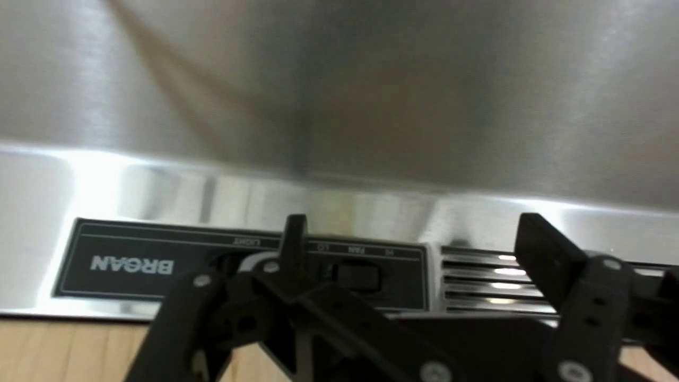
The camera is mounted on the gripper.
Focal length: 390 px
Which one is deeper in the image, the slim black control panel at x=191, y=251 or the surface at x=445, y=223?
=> surface at x=445, y=223
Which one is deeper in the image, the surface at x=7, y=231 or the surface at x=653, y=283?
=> surface at x=7, y=231
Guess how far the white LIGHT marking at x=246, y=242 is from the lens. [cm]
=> 15.9
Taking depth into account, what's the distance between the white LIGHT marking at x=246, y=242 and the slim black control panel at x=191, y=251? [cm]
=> 2.1
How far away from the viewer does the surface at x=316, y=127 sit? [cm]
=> 15.2
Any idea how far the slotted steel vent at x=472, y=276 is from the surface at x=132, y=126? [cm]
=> 15.3
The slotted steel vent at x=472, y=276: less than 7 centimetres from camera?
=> No.
